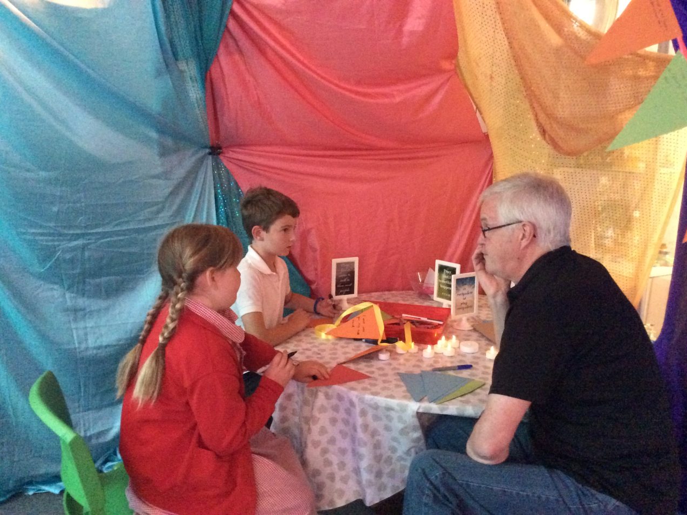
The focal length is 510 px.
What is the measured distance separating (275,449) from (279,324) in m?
0.60

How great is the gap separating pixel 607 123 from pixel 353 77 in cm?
118

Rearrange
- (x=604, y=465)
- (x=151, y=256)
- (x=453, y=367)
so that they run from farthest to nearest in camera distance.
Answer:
(x=151, y=256), (x=453, y=367), (x=604, y=465)

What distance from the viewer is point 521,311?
132 centimetres

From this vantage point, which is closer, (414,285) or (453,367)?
(453,367)

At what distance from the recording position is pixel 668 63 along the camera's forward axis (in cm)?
215

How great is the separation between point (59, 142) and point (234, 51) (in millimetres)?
838

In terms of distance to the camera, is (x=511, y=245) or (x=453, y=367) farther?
(x=453, y=367)

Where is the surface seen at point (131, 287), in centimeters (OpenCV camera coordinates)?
(-95, 13, 230)

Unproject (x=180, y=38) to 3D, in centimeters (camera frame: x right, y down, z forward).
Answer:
(-68, -92, 216)

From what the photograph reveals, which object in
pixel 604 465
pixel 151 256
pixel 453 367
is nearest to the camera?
pixel 604 465

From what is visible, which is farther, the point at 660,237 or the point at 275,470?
the point at 660,237

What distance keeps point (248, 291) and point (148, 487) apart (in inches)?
33.6

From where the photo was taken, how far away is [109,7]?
205 cm

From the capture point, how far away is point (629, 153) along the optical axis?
235 centimetres

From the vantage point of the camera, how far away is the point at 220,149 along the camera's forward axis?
2.44 meters

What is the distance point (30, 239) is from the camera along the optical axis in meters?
2.10

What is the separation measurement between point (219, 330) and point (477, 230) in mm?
1882

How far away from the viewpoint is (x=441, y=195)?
2.87 metres

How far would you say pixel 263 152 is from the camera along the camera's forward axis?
2.50 m

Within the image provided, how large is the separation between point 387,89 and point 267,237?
1.00m

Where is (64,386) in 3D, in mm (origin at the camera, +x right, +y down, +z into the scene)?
(-1216, 563, 2233)

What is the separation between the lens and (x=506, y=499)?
134 centimetres
